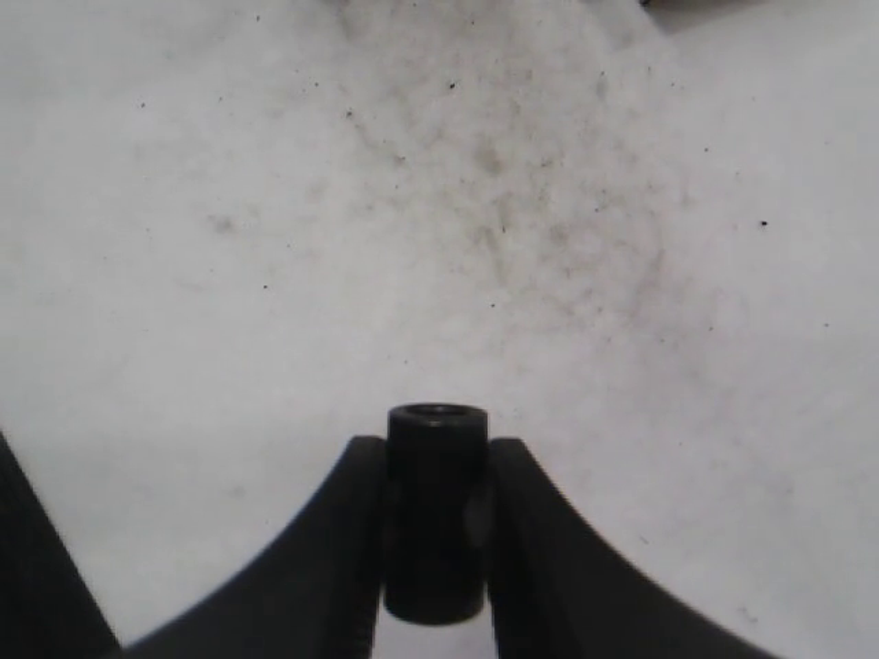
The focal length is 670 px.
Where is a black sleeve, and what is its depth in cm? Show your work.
Pixel: (436, 516)
Edge pixels: (436, 625), (440, 404)
Span in pixels = √((440 - 436)² + (625 - 404)²) = 221 px
Real span ≈ 3.4 cm
Distance from the camera = focal length · real span / span in pixels = 670 · 3.4 / 221 = 10.3 cm
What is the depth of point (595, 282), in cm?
34.2
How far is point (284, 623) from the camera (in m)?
0.064
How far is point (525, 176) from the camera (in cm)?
34.3
